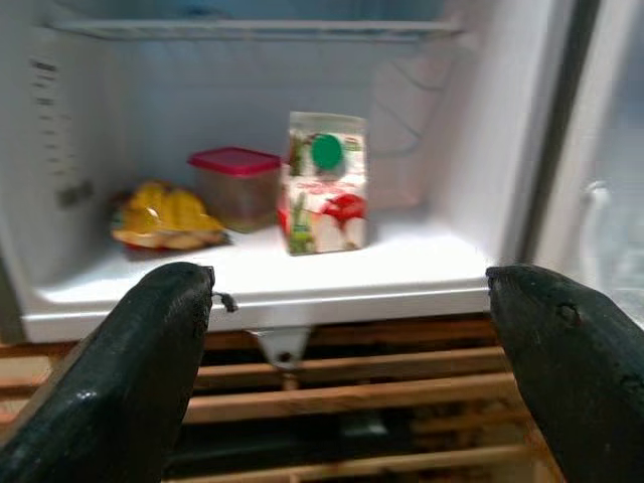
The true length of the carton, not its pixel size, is 11.9 centimetres.
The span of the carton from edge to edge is 7.2 centimetres.
